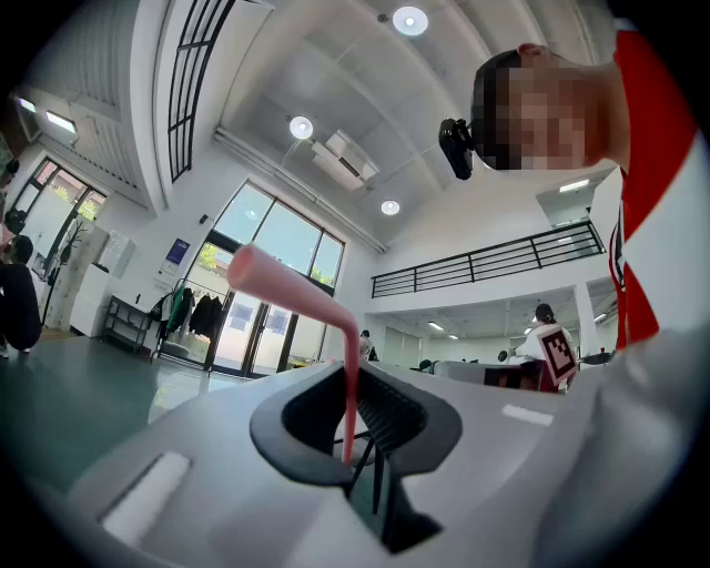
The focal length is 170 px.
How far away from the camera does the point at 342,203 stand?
5143 millimetres

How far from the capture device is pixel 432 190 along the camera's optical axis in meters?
4.755

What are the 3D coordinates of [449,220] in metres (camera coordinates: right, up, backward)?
(2.916, 1.839, -4.430)

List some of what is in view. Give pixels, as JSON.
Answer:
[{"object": "straw", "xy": [291, 288]}]

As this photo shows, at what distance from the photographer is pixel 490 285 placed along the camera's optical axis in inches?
119.26

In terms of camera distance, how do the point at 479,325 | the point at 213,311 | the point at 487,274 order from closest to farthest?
1. the point at 213,311
2. the point at 487,274
3. the point at 479,325

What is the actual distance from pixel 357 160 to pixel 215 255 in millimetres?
3754

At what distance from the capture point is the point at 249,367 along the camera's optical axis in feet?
9.756

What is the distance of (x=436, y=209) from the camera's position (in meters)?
4.904

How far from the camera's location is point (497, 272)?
3135 mm

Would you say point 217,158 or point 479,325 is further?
point 479,325

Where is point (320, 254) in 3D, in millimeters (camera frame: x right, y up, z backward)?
(-949, 795, -4830)

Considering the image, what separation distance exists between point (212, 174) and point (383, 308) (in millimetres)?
5553

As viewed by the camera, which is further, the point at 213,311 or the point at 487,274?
the point at 487,274

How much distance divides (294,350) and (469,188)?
6.859 metres

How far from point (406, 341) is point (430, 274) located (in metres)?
3.786

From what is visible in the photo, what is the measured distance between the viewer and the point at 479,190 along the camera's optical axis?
3938 mm

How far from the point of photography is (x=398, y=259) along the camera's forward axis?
5.283 m
